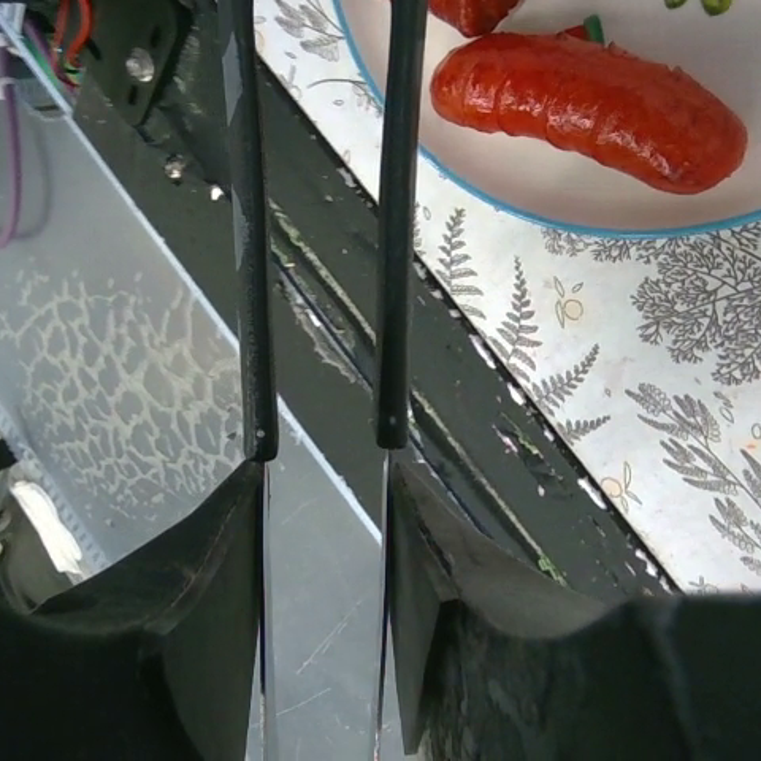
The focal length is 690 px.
Question: Work out how far the glossy red sausage at (554, 87) is from the camera's viewpoint. Use a full sentence.
Answer: Relative to the camera, the glossy red sausage at (554, 87) sits at a depth of 18.9 centimetres.

Question: How long does the glossy red sausage at (554, 87) measure from end to end? Use a full sentence.
Answer: At its longest, the glossy red sausage at (554, 87) measures roughly 8.8 centimetres.

Question: depth from camera for the white plate at (755, 51)
Use a full sentence.
Answer: From the viewpoint of this photo, the white plate at (755, 51) is 17.9 centimetres away.

